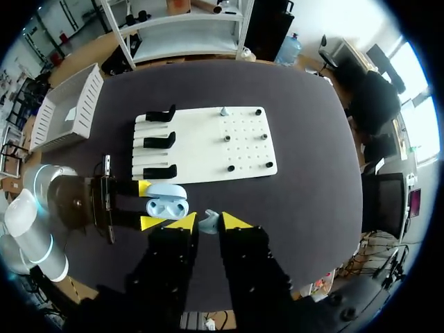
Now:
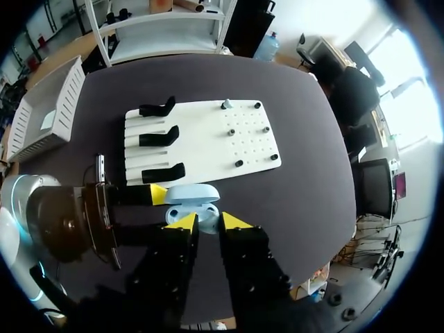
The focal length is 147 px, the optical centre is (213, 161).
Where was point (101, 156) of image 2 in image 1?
[107, 156]
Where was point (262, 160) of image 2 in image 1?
[256, 167]
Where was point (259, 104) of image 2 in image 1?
[260, 111]
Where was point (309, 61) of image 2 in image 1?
[331, 64]
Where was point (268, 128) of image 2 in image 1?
[265, 135]
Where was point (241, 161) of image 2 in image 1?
[232, 167]
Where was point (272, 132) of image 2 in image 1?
[271, 140]
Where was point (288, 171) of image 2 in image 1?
[285, 179]
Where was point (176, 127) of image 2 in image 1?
[174, 133]
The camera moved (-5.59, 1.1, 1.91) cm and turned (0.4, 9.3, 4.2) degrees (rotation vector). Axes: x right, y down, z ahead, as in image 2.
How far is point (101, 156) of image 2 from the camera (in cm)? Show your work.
Same point in image 1: (107, 156)
Lens distortion: too large to triangulate
Estimated depth ~ 12.7 cm
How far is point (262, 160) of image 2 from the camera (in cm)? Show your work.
Same point in image 1: (256, 167)
Lens distortion: small
With the camera's turn undone = (256, 167) rotated by (-0.4, -9.3, -4.2) degrees = (231, 166)
Shift in x = 231 - 262 = -31 px
Pixels from centre = 231 - 213 = 18 px
Depth = (focal length * move right - pixels from centre * move ahead) / shift = (147 * (-5.59) - 18 * 1.91) / (-31) = (-821.73 - 34.38) / (-31) = -856.11 / (-31) = 27.6 cm
